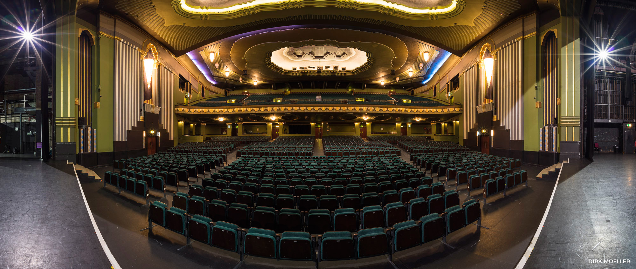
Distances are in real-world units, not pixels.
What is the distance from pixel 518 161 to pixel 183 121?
2547cm

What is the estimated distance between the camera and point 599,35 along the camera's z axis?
14578 mm

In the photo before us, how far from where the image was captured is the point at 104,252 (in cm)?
295

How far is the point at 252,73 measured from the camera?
23.0 metres

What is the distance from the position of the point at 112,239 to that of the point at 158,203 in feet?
2.39

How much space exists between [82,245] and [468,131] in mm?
21661

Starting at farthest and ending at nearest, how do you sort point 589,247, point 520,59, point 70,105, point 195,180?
point 520,59 > point 70,105 > point 195,180 > point 589,247

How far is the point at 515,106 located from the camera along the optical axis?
41.6ft

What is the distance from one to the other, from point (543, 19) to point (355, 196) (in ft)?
48.7

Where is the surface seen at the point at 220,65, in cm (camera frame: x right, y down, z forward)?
(-918, -649, 2062)

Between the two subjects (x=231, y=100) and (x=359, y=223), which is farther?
(x=231, y=100)

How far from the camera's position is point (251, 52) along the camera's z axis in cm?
1725

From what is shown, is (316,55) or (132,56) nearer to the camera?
(132,56)

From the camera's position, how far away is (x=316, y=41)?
16.0 m

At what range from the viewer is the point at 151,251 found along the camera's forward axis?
316 cm

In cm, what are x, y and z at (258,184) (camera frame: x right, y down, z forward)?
(-158, 134, 580)

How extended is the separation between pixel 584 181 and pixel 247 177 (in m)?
9.64

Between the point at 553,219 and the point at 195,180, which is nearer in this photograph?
the point at 553,219

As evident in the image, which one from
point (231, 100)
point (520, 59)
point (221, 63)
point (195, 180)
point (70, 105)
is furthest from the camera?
point (231, 100)

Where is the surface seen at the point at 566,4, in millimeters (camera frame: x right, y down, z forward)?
(11783, -6144, 10336)

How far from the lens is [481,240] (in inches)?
138

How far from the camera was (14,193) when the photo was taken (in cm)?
509

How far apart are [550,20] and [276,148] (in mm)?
16838
